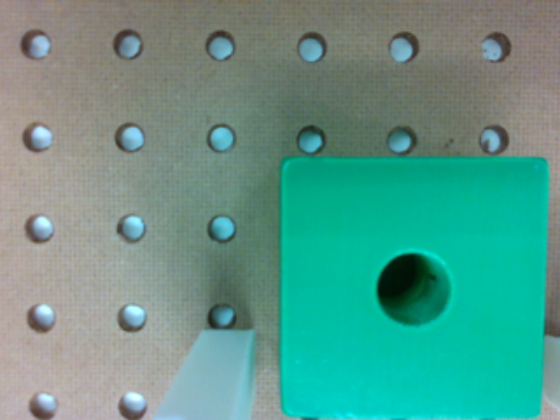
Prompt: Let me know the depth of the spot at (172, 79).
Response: ~149 mm.

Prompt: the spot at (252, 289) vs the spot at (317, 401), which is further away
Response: The spot at (252, 289).

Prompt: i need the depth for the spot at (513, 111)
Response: ~150 mm.

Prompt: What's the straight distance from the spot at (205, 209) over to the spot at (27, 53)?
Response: ~65 mm.

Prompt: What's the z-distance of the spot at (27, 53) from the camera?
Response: ~150 mm.

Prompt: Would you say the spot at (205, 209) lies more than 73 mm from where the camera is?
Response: Yes.

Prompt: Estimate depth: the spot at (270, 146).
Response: ~150 mm.

